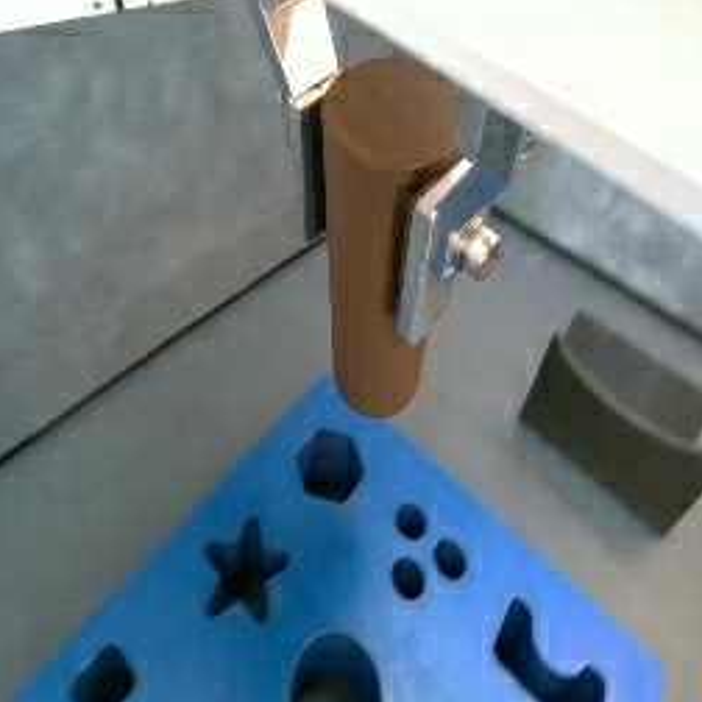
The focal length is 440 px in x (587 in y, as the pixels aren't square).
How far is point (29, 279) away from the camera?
31.3 cm

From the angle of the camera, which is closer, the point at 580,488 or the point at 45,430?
the point at 45,430

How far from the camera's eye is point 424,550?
246 mm

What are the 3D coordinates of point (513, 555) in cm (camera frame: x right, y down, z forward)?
(9.3, 8.8, 25.0)

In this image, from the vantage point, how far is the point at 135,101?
36.7cm

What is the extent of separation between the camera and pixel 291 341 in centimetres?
40.0

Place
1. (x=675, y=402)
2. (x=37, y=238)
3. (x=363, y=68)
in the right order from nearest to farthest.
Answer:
(x=363, y=68) → (x=37, y=238) → (x=675, y=402)

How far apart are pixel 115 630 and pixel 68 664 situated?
0.020 metres

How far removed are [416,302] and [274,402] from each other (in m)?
0.244

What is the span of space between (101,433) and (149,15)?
10.86 inches

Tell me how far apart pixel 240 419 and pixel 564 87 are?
31.3cm

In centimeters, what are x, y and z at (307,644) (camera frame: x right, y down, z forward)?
(-2.1, 10.8, 21.2)

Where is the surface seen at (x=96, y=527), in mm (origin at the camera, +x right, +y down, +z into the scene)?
(-169, 88, 283)

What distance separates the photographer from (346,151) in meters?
0.123

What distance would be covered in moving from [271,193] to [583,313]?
31.6cm

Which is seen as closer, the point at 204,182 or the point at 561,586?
the point at 561,586

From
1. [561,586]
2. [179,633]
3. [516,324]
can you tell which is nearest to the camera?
[179,633]

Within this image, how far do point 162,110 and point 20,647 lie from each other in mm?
321

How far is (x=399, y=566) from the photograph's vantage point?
244 mm

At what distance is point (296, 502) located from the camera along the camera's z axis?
25.4 cm

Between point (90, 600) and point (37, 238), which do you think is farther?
point (37, 238)

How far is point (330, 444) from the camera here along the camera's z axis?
0.292 m

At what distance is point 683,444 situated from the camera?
0.297 m
